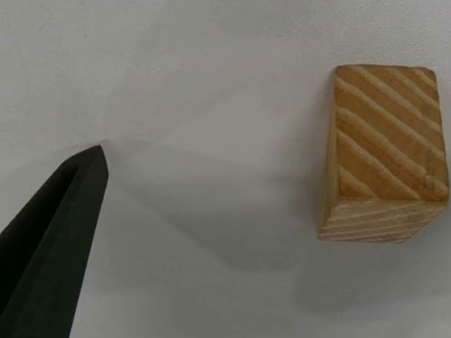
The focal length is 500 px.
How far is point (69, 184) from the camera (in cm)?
10.5
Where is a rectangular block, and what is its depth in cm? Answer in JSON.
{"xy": [387, 182], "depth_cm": 10.8}
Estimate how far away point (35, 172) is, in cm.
13.1
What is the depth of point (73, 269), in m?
0.10
